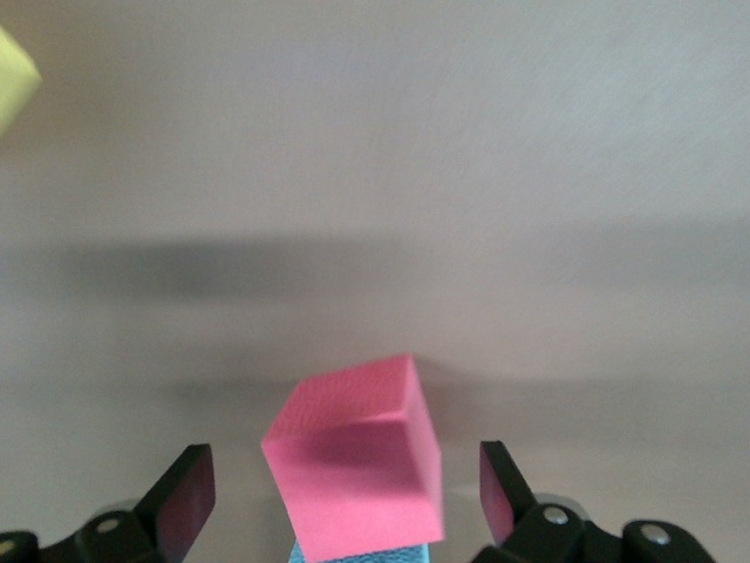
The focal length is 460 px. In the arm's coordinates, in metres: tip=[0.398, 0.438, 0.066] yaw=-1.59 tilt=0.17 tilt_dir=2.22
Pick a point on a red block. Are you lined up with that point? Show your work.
Red block: at (359, 458)
Where the gripper would land: (348, 448)
Gap right in the image ≈ 0.005 m
Gap up in the image ≈ -0.002 m
Image right, in the arm's axes = (cos(yaw), sin(yaw)) = (cos(-1.59), sin(-1.59)) = (-0.019, -1.000)
Image up, in the arm's axes = (-sin(yaw), cos(yaw)) = (1.000, -0.019)
Move = gap right * image right + gap up * image up = 0.005 * (-0.019, -1.000) + (-0.002) * (1.000, -0.019) = (-0.002, -0.005) m
New position = tip + move = (0.398, 0.438) + (-0.002, -0.005) = (0.396, 0.433) m
Distance to move = sqrt((-0.002)^2 + (-0.005)^2) = 0.005 m
Lined up (within 0.02 m)? 0.005 < 0.02, so yes
